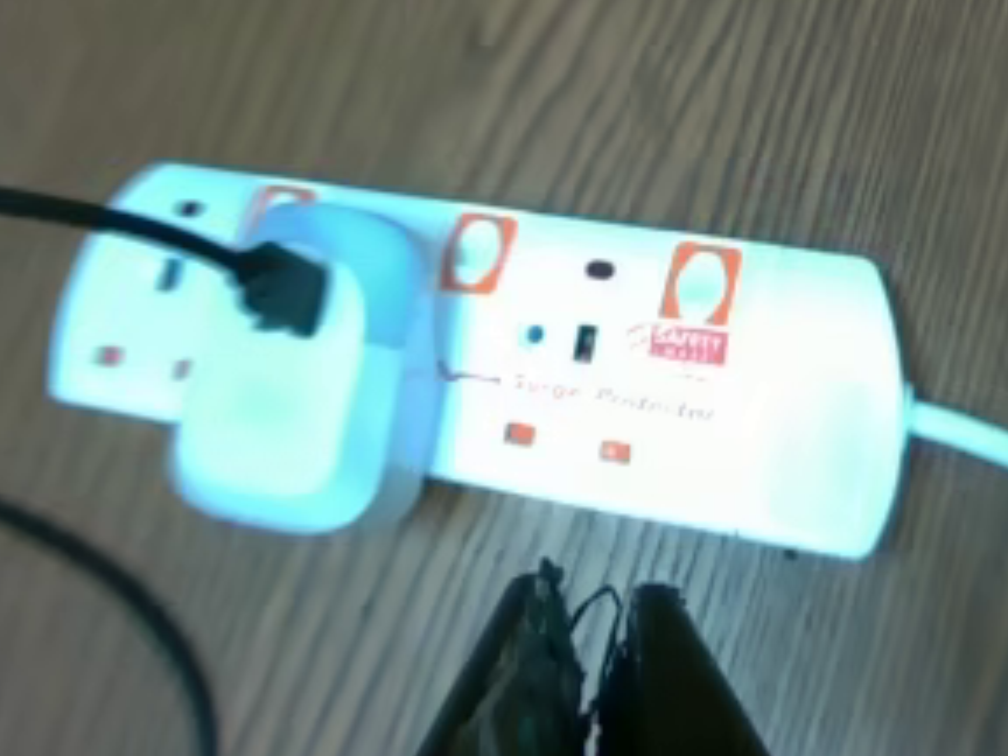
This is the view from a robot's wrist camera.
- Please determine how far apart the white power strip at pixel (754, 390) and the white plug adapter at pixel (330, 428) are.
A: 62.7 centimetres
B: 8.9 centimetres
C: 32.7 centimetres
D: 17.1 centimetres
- B
